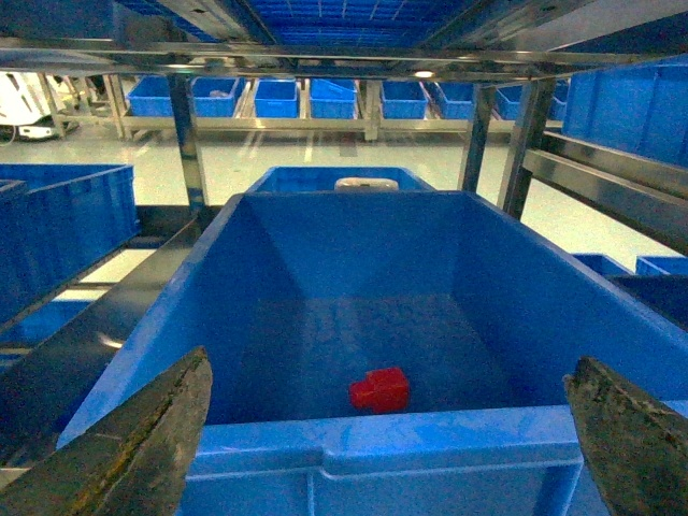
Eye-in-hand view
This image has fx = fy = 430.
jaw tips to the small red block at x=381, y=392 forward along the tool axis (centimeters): 23.3
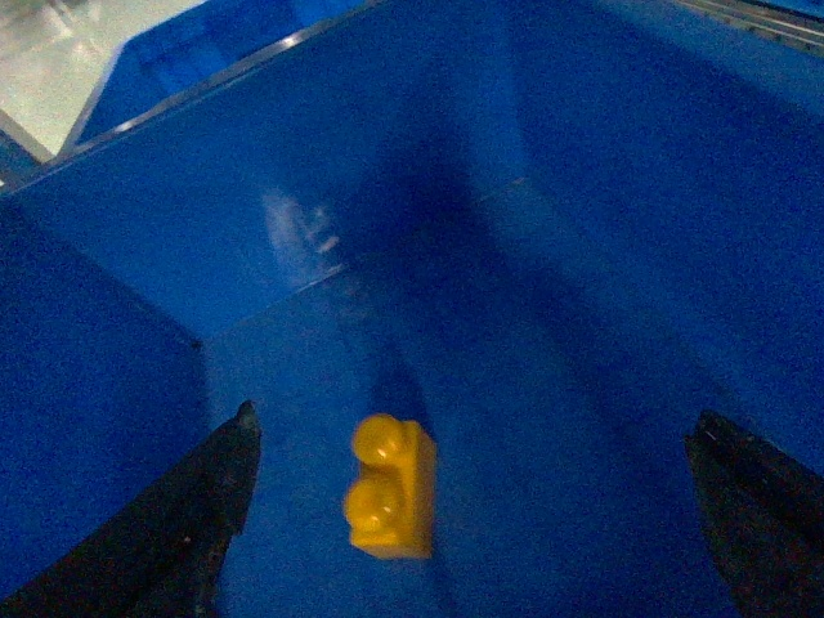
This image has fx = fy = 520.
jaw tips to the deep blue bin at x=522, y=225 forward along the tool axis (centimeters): 29.8
